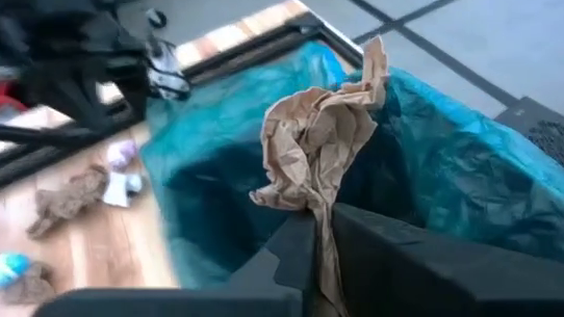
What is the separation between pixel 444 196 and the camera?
0.761 feet

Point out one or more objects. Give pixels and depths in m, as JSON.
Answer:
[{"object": "crumpled brown paper wad", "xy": [317, 140], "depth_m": 0.113}, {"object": "teal bag", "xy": [443, 167], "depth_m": 0.227}]

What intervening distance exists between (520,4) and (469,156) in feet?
7.16

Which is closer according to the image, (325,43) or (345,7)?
(325,43)

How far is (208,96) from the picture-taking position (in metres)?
0.61

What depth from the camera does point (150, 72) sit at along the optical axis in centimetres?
62.8

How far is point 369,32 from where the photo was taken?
6.250ft

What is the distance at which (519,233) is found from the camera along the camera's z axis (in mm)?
192

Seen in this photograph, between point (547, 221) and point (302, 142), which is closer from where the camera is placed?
point (302, 142)

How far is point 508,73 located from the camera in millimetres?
1525

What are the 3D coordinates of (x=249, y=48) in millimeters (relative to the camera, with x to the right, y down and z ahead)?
(-65, -221, 676)

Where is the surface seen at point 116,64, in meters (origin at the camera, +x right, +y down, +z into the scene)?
(-0.192, -0.108, 0.391)

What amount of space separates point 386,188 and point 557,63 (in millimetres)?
1726

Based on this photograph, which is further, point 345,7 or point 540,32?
point 345,7

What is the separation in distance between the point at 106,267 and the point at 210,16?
2.22 metres

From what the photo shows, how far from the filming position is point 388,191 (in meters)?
0.32

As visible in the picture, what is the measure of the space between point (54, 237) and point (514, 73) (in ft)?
5.95

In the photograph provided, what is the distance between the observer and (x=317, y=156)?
0.372ft
